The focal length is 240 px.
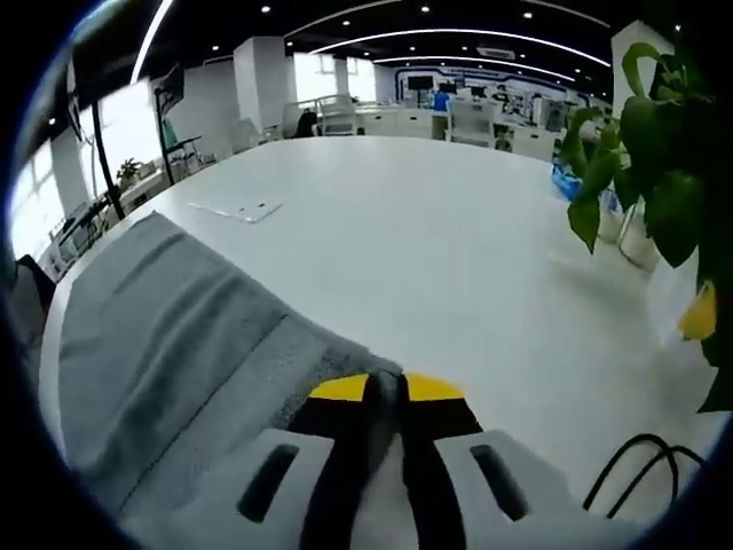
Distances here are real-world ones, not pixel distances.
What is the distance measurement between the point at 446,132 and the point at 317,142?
192.6 cm

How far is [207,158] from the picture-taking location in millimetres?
2582

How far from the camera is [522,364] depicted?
0.399 ft

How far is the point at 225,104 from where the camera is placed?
3.247m

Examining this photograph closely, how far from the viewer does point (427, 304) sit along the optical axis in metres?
0.168

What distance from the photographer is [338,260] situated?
211 mm

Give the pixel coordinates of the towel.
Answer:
(162, 344)

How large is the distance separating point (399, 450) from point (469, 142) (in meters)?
2.450

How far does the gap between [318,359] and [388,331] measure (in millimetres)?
47

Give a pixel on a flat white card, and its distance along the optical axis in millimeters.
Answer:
(235, 209), 331 millimeters

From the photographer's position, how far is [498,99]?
3.868 meters

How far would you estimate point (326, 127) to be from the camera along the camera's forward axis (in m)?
2.519

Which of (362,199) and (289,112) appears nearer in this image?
(362,199)

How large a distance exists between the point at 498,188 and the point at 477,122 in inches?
83.75

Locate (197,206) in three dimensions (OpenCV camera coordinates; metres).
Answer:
(-0.366, -0.123, 0.375)

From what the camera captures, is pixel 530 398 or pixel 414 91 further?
pixel 414 91

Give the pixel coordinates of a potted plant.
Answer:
[652,149]

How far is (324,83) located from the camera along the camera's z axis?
15.190 ft

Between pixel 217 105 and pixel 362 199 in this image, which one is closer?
pixel 362 199

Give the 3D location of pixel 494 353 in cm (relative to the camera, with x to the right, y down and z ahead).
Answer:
(7.1, 5.3, 13.1)
